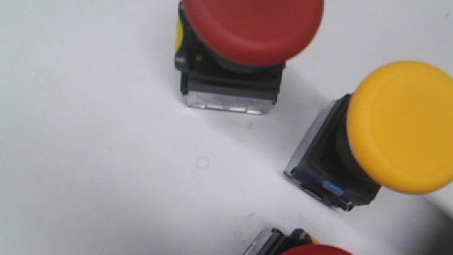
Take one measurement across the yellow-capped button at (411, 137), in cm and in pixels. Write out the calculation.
Actual size ≈ 3.7 cm
Endpoints: (411, 61), (411, 193)
Size in the image = 193 - 61 = 132 px
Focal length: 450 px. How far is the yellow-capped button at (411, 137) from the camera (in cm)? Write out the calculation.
Distance from the camera = focal length · actual size / size in the image = 450 · 3.7 / 132 = 12.6 cm
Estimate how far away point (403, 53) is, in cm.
21.2
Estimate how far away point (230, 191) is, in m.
0.188
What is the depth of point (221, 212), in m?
0.186
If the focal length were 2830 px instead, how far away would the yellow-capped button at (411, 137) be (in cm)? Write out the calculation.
Distance from the camera = focal length · actual size / size in the image = 2830 · 3.7 / 132 = 79.3 cm
